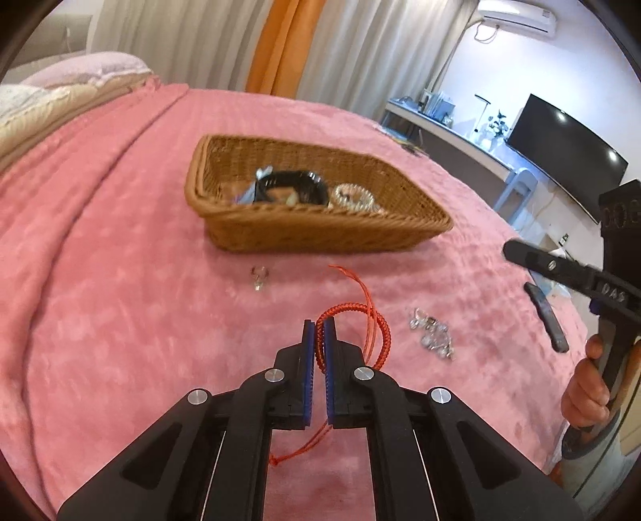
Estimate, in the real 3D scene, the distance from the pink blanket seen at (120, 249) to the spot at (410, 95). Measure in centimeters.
257.2 centimeters
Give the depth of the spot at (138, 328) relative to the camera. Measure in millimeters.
128 millimeters
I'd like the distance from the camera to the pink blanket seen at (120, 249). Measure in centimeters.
16.4 centimeters
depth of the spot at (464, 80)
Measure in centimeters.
152.2 centimeters
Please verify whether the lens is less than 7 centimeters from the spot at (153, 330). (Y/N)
N
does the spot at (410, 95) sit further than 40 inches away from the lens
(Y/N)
Y
